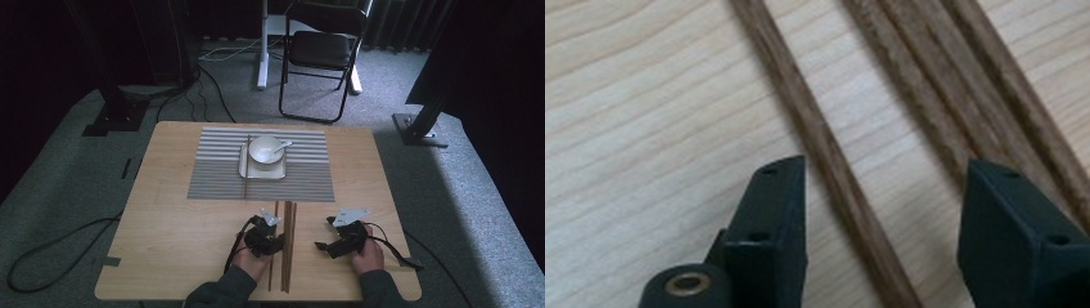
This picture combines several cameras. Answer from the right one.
Are the camera and the surface at (835, 5) separated by more than 30 cm? nope
How far away from the viewer does the single chopstick at pixel (835, 161) sit? (in centimetres) No need to be exact. Tell me briefly. Roughly 12 cm.
What's the z-distance of the surface at (678, 111) from the camera? (in centimetres) No need to be exact. Tell me briefly. 12 cm from the camera.
Which is closer to where the photo was taken from, the surface at (983, 154) or the surface at (985, 245)? Answer in a sentence. The surface at (985, 245) is nearer the lens.
Please estimate how far the surface at (588, 271) lies from the single chopstick at pixel (835, 161). (in centimetres) No need to be exact. Tell me briefly. About 6 cm apart.
What is the distance between the camera and the surface at (588, 271)? (in centimetres) No need to be exact. Answer in a sentence. It's about 10 cm away.
What's the length of the vector from the surface at (1053, 38) to the surface at (985, 245)? (in centimetres) No need to be exact. Tell me briefly. Around 8 cm.
